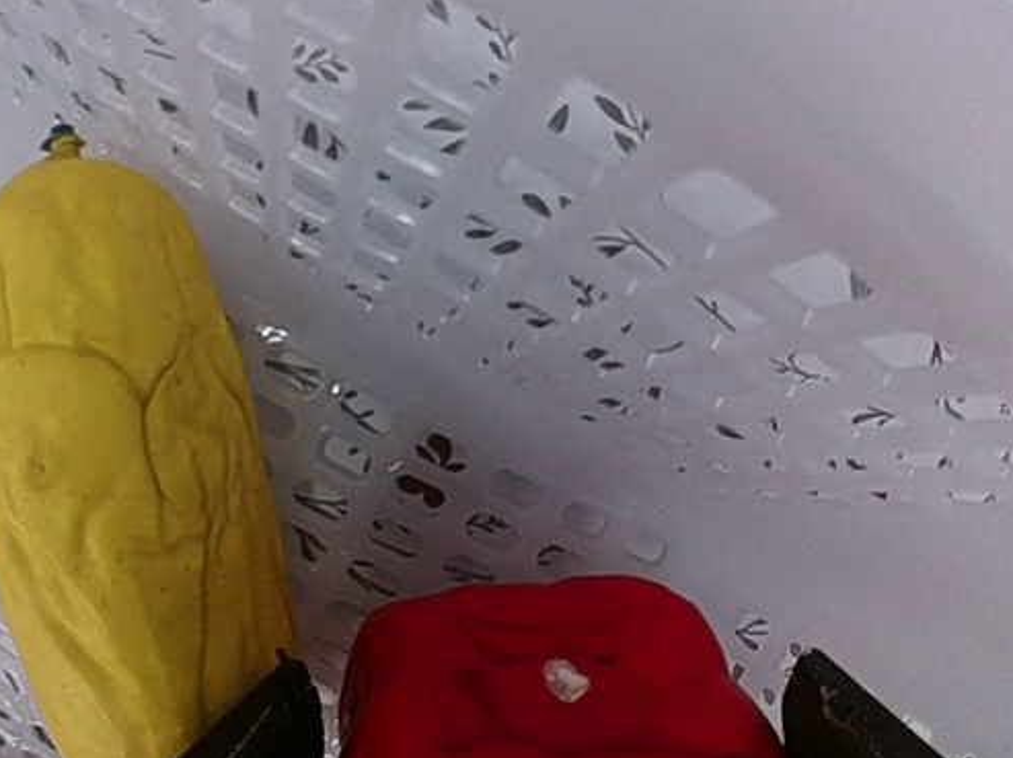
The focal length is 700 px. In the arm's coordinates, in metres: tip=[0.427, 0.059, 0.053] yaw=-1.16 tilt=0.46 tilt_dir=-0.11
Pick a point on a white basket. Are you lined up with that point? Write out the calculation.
White basket: at (553, 339)
Where the gripper would land: (550, 693)
Error right in the picture ≈ 0.014 m
Error up in the picture ≈ 0.049 m
Picture right, in the arm's axes = (cos(yaw), sin(yaw)) = (cos(-1.16), sin(-1.16)) = (0.399, -0.917)
Picture up, in the arm's axes = (-sin(yaw), cos(yaw)) = (0.917, 0.399)
Move = error right * picture right + error up * picture up = 0.014 * (0.399, -0.917) + 0.049 * (0.917, 0.399) = (0.051, 0.007) m
Target = tip + move = (0.427, 0.059) + (0.051, 0.007) = (0.478, 0.066) m
Distance to move = sqrt(0.051^2 + 0.007^2) = 0.051 m
Lined up (within 0.02 m)? 0.051 >= 0.02, so no
